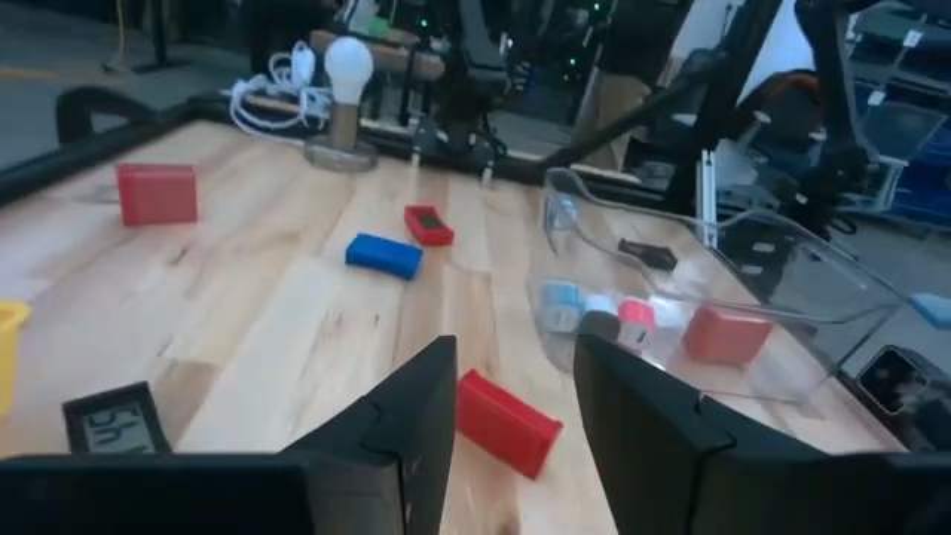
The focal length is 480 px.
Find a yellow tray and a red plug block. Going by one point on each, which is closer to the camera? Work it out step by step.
Yellow tray: at (15, 311), depth ≈ 21.5 cm
Red plug block: at (156, 185), depth ≈ 39.7 cm
Depths: 21.5 < 39.7
Answer: yellow tray
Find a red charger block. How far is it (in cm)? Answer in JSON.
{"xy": [513, 431], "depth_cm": 26.6}
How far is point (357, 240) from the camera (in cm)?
43.5
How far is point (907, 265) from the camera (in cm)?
377.9
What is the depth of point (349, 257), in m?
0.42
